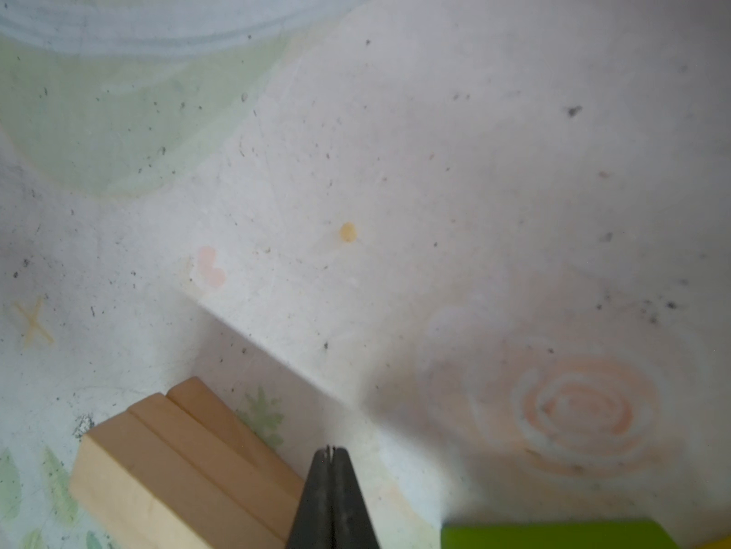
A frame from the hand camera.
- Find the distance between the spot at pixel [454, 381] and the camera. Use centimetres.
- 10.3 cm
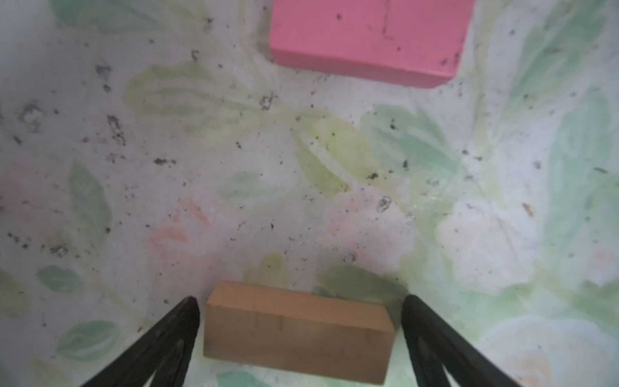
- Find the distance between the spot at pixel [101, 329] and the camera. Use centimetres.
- 10.7 cm
